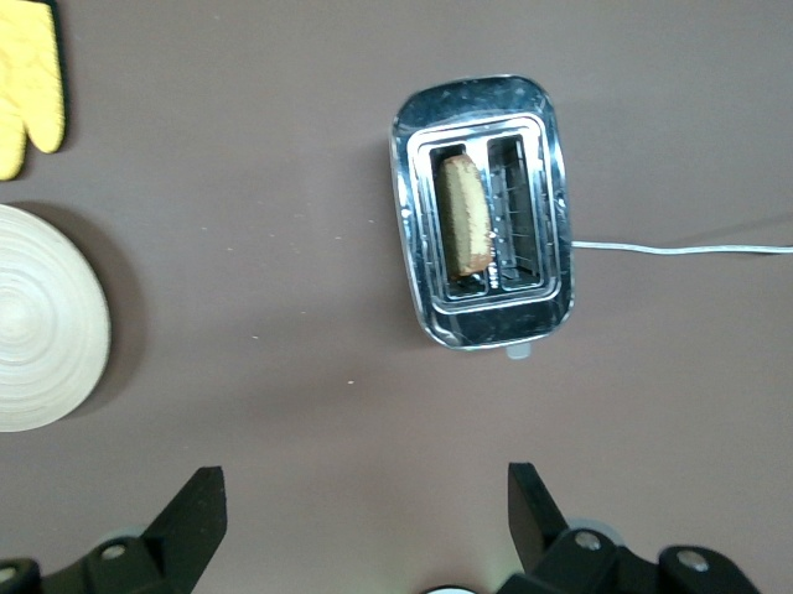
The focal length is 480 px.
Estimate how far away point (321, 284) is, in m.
0.631
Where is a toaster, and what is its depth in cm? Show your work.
Location: (545, 246)
Endpoints: (467, 79), (498, 347)
Apparent size = sqrt((498 - 467)**2 + (347 - 79)**2) = 270 px
True size ~ 24.7 cm
Depth = focal length * true size / apparent size = 480 * 24.7 / 270 = 43.9 cm
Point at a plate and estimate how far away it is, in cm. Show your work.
Location: (43, 323)
Endpoints: (55, 228), (55, 420)
Apparent size = 420 - 228 = 192 px
True size ~ 25.7 cm
Depth = focal length * true size / apparent size = 480 * 25.7 / 192 = 64.2 cm
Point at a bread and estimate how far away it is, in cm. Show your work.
Location: (466, 215)
Endpoints: (456, 156), (473, 273)
Apparent size = sqrt((473 - 456)**2 + (273 - 156)**2) = 118 px
True size ~ 10.3 cm
Depth = focal length * true size / apparent size = 480 * 10.3 / 118 = 41.9 cm
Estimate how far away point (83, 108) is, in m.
0.600
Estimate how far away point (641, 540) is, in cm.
67.9
